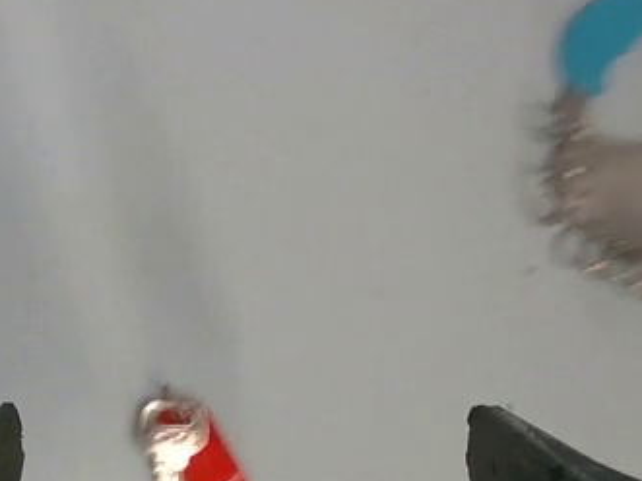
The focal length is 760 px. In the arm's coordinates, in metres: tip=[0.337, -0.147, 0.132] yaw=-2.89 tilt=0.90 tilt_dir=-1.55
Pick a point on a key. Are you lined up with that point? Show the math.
Key: pixel (173, 423)
Going straight down, the gripper lands at: (146, 382)
Offset right in the image ~ 0.010 m
Offset up in the image ~ -0.015 m
Image right, in the arm's axes = (cos(yaw), sin(yaw)) = (cos(-2.89), sin(-2.89)) = (-0.969, -0.249)
Image up, in the arm's axes = (-sin(yaw), cos(yaw)) = (0.249, -0.969)
Move = offset right * image right + offset up * image up = 0.010 * (-0.969, -0.249) + (-0.015) * (0.249, -0.969) = (-0.013, 0.012) m
New position = tip + move = (0.337, -0.147) + (-0.013, 0.012) = (0.324, -0.135) m
Length of the move = sqrt((-0.013)**2 + 0.012**2) = 0.018 m
Lined up (within 0.02 m)? 0.018 < 0.02, so yes
